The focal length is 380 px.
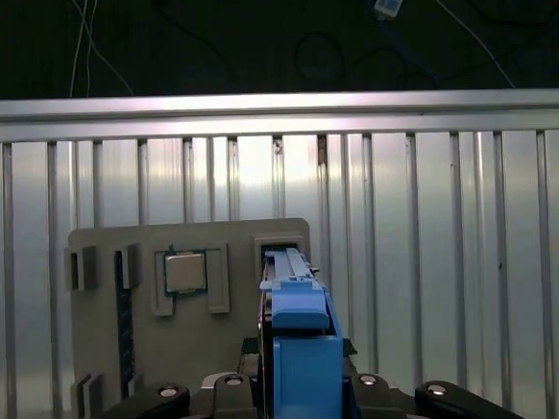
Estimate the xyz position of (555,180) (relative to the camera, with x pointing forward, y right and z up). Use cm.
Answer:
(35.2, 25.3, 2.7)

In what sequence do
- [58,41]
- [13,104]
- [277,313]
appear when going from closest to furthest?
[277,313], [13,104], [58,41]

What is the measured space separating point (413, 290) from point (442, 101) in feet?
0.565

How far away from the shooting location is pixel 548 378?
1.143ft

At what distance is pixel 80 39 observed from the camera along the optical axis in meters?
1.160

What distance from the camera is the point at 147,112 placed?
0.334 metres

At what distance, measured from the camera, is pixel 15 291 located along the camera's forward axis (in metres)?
0.328

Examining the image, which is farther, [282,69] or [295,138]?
[282,69]

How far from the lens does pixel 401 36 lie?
1201mm

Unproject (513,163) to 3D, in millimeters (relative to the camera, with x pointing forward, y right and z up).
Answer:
(350, 213, 42)

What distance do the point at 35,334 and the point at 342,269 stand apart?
278 mm

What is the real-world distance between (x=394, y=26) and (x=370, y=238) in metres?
1.081

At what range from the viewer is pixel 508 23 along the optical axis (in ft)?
4.028

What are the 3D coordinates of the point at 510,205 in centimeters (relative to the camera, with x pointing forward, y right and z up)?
(35.0, 21.0, 0.4)

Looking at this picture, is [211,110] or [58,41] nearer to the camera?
[211,110]

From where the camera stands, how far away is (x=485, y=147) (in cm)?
34.9

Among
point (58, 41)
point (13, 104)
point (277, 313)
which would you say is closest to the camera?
point (277, 313)

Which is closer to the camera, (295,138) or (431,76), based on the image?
(295,138)

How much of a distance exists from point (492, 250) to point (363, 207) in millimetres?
124

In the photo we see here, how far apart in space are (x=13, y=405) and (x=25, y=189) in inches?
7.52

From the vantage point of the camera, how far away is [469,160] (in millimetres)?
348

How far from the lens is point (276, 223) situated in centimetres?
33.0

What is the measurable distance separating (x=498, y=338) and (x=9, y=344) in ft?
1.437
